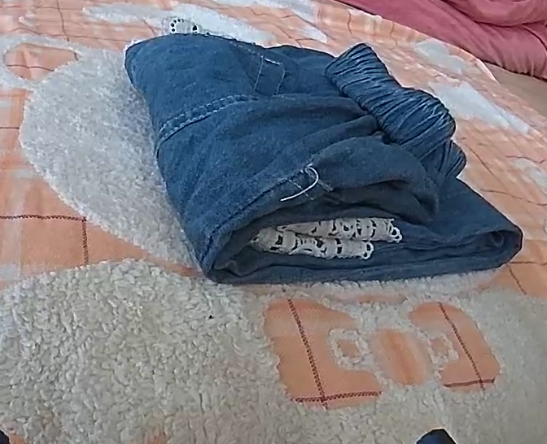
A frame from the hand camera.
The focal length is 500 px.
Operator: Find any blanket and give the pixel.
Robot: (72,346)
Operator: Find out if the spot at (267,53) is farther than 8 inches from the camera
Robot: Yes
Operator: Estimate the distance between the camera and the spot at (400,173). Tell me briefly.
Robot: Close to 7.4 inches.
